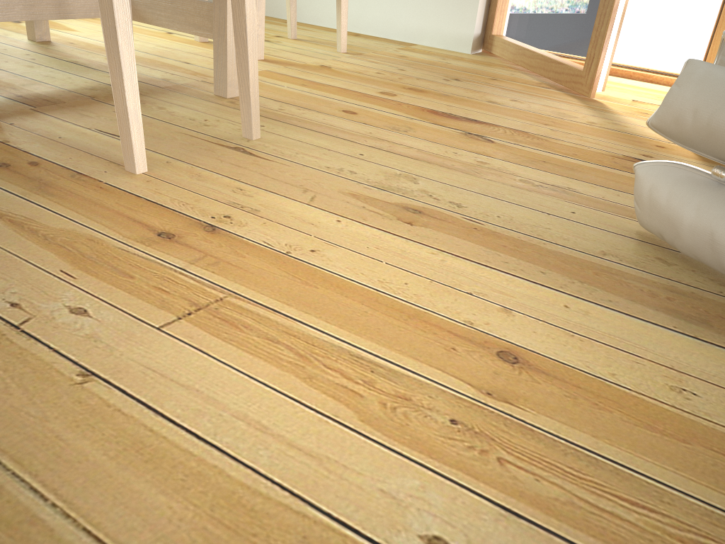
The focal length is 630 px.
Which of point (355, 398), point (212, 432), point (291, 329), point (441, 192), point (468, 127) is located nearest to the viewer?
point (212, 432)

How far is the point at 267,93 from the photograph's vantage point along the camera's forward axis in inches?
70.8

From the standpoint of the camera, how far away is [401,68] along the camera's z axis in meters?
2.35

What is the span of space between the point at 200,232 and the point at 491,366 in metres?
0.49

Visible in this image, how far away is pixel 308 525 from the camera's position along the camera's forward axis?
502 mm

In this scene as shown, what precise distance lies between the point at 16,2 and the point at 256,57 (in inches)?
30.3

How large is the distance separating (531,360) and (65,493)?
0.50 m

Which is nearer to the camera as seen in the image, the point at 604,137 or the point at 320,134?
the point at 320,134

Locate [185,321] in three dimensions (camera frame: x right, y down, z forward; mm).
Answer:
(-208, 80, 740)

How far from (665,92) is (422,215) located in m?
1.80

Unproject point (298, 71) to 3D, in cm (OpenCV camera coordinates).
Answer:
(-22, -61, 211)

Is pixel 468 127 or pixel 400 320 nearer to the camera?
pixel 400 320

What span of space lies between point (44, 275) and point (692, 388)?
0.80 m

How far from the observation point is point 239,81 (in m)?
1.35

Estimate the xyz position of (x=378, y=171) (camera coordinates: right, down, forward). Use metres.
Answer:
(0.03, -0.17, 1.28)

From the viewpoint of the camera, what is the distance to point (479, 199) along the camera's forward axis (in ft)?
3.92

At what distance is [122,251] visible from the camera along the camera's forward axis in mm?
876

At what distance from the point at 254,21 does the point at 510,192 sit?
0.63 metres

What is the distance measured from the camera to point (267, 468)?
1.81 ft

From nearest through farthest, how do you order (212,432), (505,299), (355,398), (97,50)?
(212,432) → (355,398) → (505,299) → (97,50)

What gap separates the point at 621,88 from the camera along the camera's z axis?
2.42 metres

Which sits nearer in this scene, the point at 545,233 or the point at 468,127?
the point at 545,233

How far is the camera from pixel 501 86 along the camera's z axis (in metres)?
2.23
